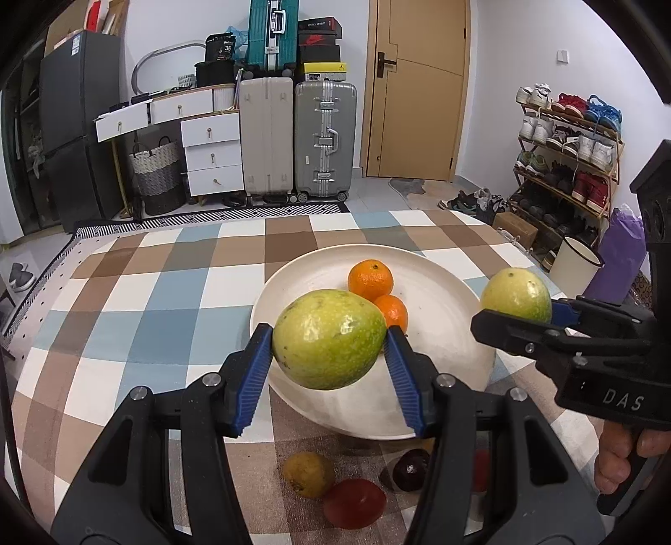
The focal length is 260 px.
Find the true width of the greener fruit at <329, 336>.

2 inches

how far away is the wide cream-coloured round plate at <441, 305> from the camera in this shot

9 inches

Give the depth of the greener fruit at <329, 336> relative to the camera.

4 inches

